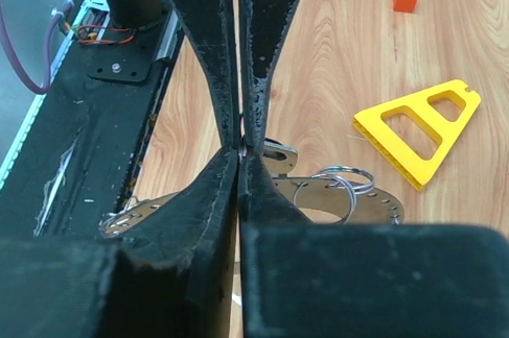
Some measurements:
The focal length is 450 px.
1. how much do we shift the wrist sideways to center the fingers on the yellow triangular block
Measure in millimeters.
right 157 mm
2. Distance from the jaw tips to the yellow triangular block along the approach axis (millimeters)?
146 mm
